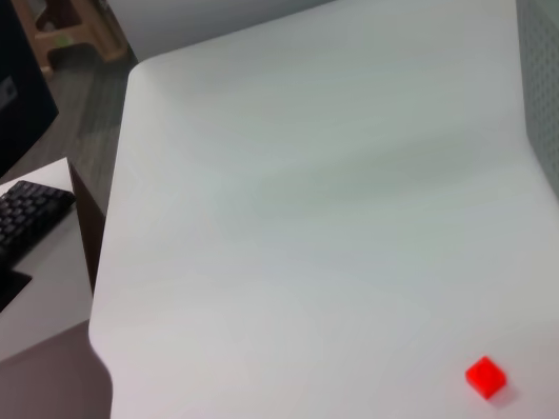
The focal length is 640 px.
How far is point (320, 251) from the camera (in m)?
0.463
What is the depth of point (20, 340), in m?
0.753
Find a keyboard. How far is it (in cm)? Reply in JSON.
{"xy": [28, 211], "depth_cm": 90.3}
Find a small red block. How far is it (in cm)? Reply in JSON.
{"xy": [484, 376], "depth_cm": 35.0}
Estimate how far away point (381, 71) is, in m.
0.620
